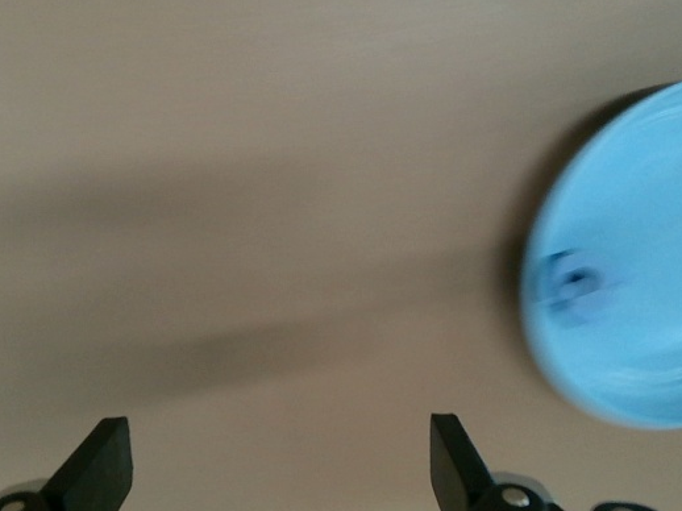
### Which lies nearer to the arm's fingertips, the blue plate near (653, 224) or the blue letter near (576, 282)?
the blue letter

